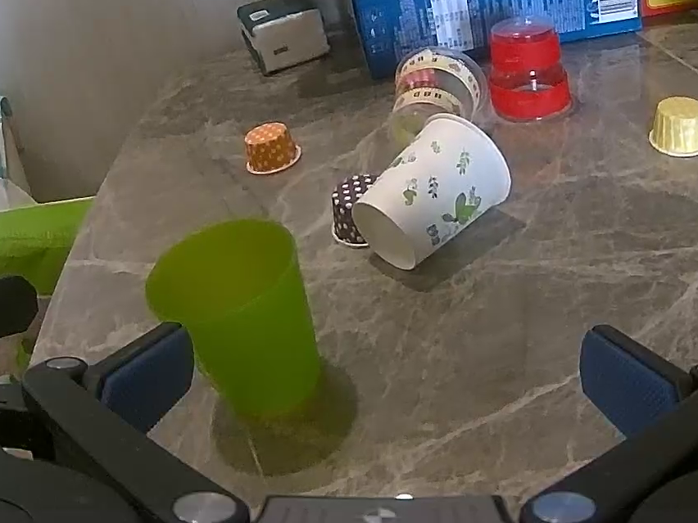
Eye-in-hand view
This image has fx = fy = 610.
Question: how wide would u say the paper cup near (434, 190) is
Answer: Somewhere near 2.4 inches.

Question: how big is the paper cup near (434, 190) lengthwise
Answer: About 3.9 inches.

